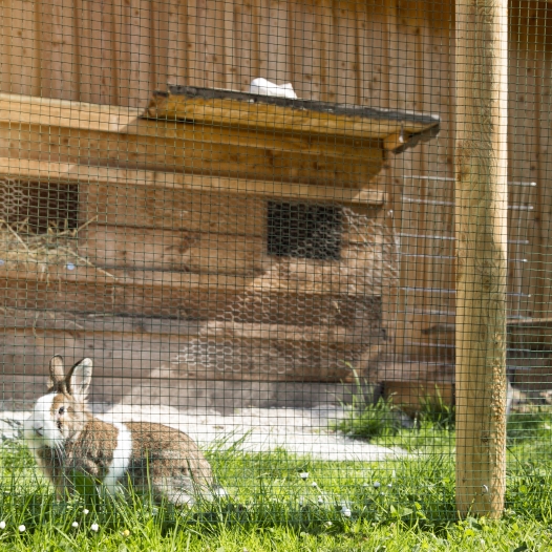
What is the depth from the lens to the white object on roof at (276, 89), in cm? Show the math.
Edge pixels: (249, 87), (295, 93)
Actual size parallel to the image plane ≈ 30.3 cm
Size in pixels = √((295 − 249)² + (93 − 87)²) = 46 px
Focal length ≈ 700 px
Depth = focal length × actual size / size in pixels = 700 × 30.3 / 46 = 461.1 cm
